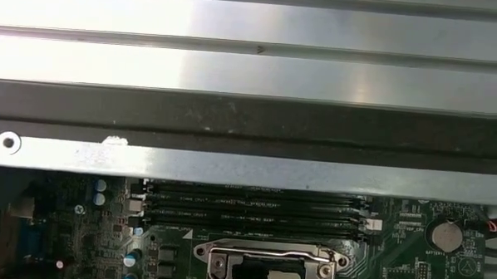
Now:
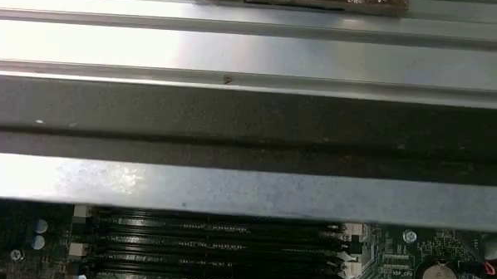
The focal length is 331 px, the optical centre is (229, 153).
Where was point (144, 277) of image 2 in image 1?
[190, 229]
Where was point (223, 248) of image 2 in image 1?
[260, 206]
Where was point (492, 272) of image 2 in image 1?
[494, 230]
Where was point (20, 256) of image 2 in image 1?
[83, 211]
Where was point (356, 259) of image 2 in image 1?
[376, 216]
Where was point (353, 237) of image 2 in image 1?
[375, 198]
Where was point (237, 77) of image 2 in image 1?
[270, 47]
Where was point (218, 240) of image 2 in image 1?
[256, 199]
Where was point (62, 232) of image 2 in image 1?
[118, 191]
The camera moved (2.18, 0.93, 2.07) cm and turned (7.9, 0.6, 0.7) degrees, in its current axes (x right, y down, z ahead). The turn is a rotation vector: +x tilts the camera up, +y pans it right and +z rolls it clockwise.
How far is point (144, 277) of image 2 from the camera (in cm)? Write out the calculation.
In image 1: (190, 229)
Lens distortion: small
With the camera's turn undone = (190, 229) rotated by (-7.9, -0.6, -0.7) degrees = (186, 280)
Disparity in x = 186 - 144 = 42 px
Pixels from centre = 186 - 229 = -43 px
Depth = (focal length × move right - pixels from centre × move ahead) / disparity = (331 × 2.18 - (-43) × 2.07) / 42 = (721.58 - (-89.01)) / 42 = 810.59 / 42 = 19.3 cm
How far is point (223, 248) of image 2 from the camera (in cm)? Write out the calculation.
In image 1: (260, 206)
Lens distortion: small
With the camera's turn undone = (260, 206) rotated by (-7.9, -0.6, -0.7) degrees = (258, 254)
Disparity in x = 258 - 223 = 35 px
Pixels from centre = 258 - 229 = 29 px
Depth = (focal length × move right - pixels from centre × move ahead) / disparity = (331 × 2.18 - 29 × 2.07) / 35 = (721.58 - 60.03) / 35 = 661.55 / 35 = 18.9 cm
